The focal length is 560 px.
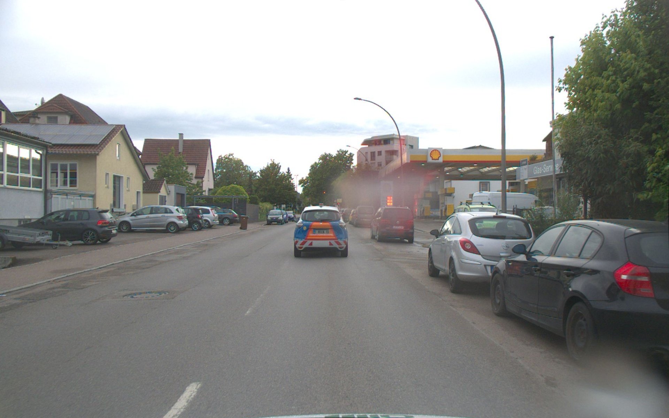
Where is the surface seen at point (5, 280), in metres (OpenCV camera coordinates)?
(-7.46, 1.59, 12.55)

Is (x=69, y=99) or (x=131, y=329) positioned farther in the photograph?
(x=69, y=99)

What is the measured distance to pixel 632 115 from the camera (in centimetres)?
1249

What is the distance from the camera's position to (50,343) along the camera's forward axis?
22.1 ft

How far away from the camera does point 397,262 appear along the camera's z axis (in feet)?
51.9

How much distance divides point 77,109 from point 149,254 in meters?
42.1

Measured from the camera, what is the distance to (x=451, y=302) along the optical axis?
9082 mm

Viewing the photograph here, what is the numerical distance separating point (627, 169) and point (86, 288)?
11249mm

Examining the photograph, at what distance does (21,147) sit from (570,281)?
25.9 m

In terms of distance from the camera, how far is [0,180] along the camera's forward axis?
946 inches

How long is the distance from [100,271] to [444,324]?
34.9 feet

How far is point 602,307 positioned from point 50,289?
10.4 meters

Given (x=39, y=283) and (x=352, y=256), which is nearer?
(x=39, y=283)

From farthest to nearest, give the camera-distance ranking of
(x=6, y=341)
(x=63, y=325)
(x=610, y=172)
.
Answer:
(x=610, y=172) → (x=63, y=325) → (x=6, y=341)

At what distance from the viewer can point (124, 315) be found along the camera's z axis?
828 centimetres

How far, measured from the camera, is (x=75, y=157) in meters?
32.9

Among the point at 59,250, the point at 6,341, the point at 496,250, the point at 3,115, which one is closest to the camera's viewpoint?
the point at 6,341

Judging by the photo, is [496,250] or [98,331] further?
[496,250]

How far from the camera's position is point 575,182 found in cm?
1351

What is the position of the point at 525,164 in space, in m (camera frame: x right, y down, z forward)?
(14.02, -2.94, 42.54)

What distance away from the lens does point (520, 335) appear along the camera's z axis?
6.89 metres

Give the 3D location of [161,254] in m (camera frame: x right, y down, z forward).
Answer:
(-6.31, 1.66, 19.94)

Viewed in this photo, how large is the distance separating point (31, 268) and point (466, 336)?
1276 centimetres
